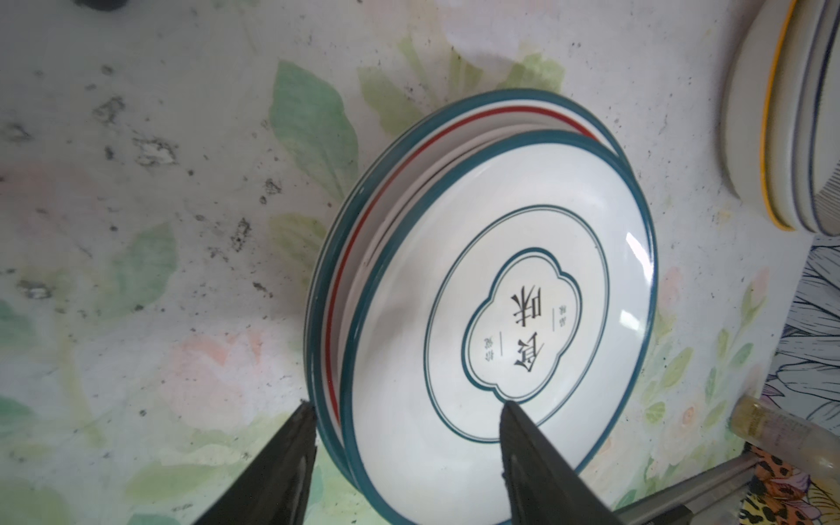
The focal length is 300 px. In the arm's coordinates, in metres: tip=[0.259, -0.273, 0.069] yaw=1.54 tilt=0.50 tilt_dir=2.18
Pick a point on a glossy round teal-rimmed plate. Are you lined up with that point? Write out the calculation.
Glossy round teal-rimmed plate: at (505, 305)
Where the gripper would land: (382, 381)
Error right in the image ≈ 0.063 m
Error up in the image ≈ 0.020 m
Image right, in the arm's axes = (cos(yaw), sin(yaw)) = (cos(1.54), sin(1.54)) = (0.031, 1.000)
Image up, in the arm's axes = (-sin(yaw), cos(yaw)) = (-1.000, 0.031)
Move = error right · image right + error up · image up = 0.063 · (0.031, 1.000) + 0.020 · (-1.000, 0.031) = (-0.018, 0.064) m
New position = tip + move = (0.259, -0.273) + (-0.018, 0.064) = (0.241, -0.209) m
Length of the move = √((-0.018)² + 0.064²) = 0.066 m
Lined up (within 0.02 m)? 0.066 ≥ 0.02, so no
